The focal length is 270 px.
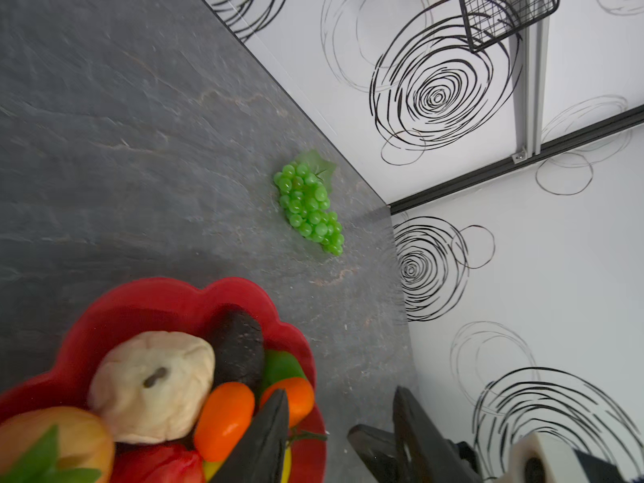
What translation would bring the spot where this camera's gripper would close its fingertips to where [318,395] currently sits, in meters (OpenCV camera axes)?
(-0.010, 0.143, 0.270)

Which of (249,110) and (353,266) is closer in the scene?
(249,110)

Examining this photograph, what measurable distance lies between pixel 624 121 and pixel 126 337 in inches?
40.22

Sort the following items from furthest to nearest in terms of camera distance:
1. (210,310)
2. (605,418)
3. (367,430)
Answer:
(605,418) → (210,310) → (367,430)

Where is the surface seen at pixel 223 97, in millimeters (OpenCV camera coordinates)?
(-128, -178, 372)

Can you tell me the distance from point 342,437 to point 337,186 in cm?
42.9

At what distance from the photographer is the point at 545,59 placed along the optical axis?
1.540 feet

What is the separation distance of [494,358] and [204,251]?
70.3cm

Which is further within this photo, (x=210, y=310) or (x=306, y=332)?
(x=306, y=332)

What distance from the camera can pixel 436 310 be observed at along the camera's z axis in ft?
2.470

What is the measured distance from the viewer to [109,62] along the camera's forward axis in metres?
0.262

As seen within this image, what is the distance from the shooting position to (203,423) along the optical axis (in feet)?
0.564

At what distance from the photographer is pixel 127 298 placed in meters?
0.180

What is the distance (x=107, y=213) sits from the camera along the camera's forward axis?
228mm

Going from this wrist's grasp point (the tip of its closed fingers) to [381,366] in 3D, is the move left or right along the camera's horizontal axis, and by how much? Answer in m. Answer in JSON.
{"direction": "right", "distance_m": 0.115}

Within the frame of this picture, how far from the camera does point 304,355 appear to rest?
0.967ft

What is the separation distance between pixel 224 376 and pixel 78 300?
0.362ft

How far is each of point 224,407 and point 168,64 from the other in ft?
1.087

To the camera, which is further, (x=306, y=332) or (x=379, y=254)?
(x=379, y=254)

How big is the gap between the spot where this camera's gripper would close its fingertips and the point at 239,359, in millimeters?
150

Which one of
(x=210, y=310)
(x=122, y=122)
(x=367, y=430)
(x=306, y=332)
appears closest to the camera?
(x=367, y=430)

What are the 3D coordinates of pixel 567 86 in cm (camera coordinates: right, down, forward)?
(53.8, -31.7, 55.2)

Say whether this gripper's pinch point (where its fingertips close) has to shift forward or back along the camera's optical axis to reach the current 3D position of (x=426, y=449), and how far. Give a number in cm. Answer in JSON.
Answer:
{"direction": "back", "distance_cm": 3.0}

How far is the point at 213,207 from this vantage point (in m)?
0.311

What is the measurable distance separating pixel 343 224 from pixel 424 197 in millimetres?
426

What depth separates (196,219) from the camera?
0.289m

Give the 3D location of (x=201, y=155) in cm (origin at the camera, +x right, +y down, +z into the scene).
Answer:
(-13.4, -9.0, 31.7)
